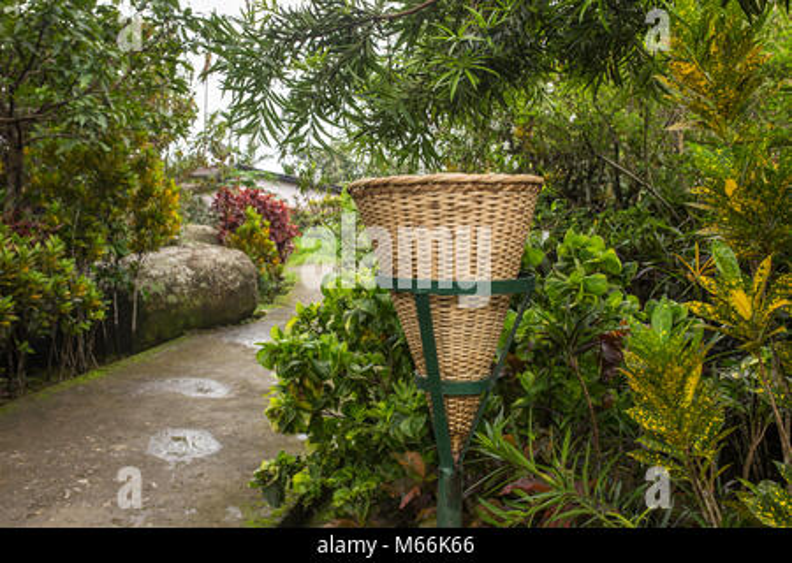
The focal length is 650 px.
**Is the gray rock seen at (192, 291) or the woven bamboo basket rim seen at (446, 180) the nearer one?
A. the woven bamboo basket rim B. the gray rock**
A.

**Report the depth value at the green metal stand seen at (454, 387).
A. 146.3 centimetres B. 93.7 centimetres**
A.

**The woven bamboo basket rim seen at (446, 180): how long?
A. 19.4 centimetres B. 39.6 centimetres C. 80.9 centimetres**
B.

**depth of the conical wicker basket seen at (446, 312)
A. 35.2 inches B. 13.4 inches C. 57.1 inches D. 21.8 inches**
C.

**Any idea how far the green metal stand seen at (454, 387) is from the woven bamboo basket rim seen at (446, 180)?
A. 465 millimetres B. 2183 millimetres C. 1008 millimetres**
A.

